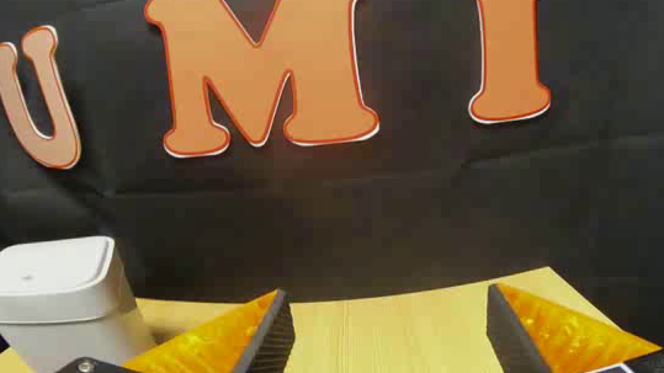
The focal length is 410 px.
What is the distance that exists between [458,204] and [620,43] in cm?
50.1

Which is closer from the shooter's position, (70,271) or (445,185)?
(70,271)

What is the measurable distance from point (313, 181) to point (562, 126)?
0.48 metres

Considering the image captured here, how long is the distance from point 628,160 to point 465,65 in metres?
0.44

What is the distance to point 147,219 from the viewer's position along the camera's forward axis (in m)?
0.75

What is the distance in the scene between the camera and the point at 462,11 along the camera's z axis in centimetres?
58.1

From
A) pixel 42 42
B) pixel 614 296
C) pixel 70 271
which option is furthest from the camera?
pixel 614 296

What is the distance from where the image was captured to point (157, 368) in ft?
0.33

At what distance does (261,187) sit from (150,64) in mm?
325

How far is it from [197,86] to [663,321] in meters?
1.29

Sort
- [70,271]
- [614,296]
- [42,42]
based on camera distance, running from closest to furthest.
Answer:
[70,271] → [42,42] → [614,296]

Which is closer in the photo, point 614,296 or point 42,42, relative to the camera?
point 42,42

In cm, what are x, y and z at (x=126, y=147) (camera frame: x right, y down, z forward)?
(-39.4, -6.8, 68.4)

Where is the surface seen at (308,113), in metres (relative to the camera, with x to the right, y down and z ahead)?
(-0.040, -0.137, 0.656)

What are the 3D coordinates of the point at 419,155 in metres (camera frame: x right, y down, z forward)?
(0.154, -0.060, 0.685)

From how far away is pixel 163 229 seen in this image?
0.77m

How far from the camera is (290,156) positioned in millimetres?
691

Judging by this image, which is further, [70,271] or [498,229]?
[498,229]

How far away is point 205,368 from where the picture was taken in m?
0.10

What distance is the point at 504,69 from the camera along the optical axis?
24.04 inches

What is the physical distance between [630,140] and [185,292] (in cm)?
103.4

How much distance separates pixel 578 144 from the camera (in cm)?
67.1

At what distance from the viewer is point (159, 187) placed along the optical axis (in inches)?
28.47
